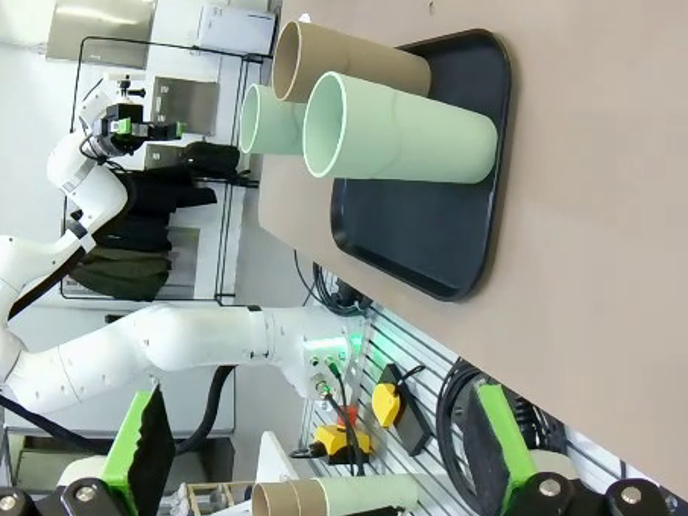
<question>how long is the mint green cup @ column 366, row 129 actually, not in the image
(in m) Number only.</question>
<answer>0.172</answer>
